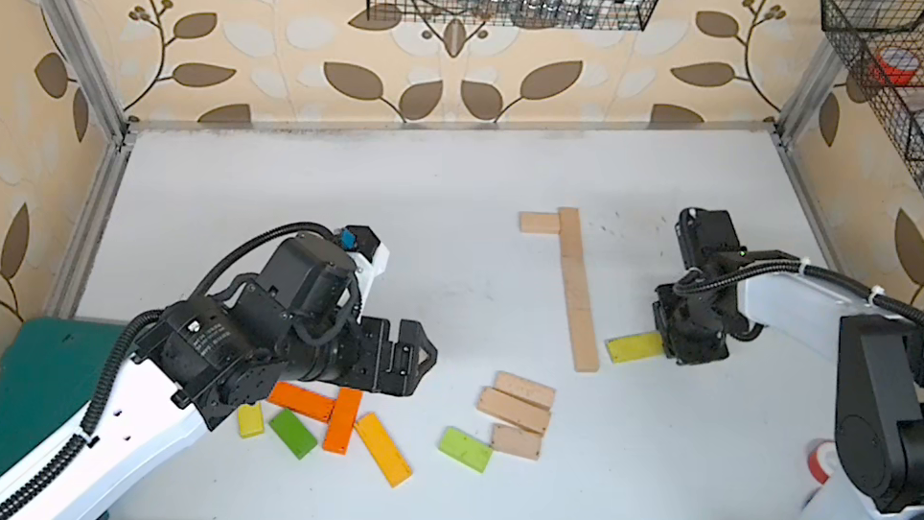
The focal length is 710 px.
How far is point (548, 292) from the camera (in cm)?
102.0
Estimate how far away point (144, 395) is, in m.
0.47
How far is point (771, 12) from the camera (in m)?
1.08
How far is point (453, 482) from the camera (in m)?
0.86
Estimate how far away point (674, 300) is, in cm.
88.9
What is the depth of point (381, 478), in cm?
85.5
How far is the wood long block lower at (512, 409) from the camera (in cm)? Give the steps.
Endpoints: (478, 397), (547, 421)
Physical size ~ 9.2 cm
Size in the image = sqrt((547 - 478)**2 + (421 - 397)**2) = 73 px
Distance = focal length * physical size / size in the image = 710 * 9.2 / 73 = 89.5 cm
